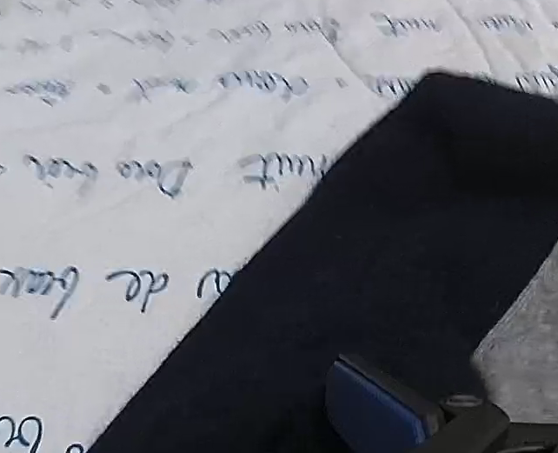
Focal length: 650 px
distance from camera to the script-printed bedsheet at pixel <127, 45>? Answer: 37.1 centimeters
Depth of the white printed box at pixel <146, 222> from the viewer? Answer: not in view
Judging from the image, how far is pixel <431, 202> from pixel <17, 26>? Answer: 30.6 centimeters
